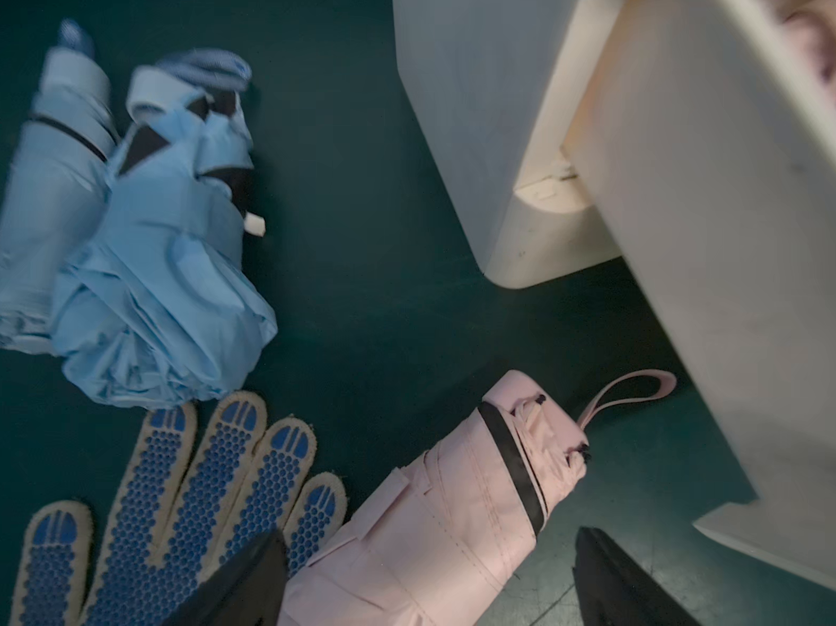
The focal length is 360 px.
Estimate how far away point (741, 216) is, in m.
0.077
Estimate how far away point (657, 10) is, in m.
0.076
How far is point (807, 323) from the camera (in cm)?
7.4
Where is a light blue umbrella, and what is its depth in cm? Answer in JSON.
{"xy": [164, 322], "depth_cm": 15.0}
